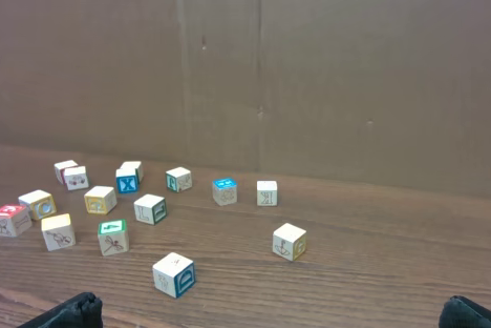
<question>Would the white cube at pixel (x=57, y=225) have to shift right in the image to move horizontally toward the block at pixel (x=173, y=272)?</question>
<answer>yes</answer>
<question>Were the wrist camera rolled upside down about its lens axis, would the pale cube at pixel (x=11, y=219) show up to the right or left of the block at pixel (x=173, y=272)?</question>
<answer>right</answer>
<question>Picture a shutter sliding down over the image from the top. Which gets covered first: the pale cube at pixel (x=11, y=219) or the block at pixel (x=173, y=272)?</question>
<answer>the pale cube</answer>
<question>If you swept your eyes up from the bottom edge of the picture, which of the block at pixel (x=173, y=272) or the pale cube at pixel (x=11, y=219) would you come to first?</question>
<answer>the block</answer>
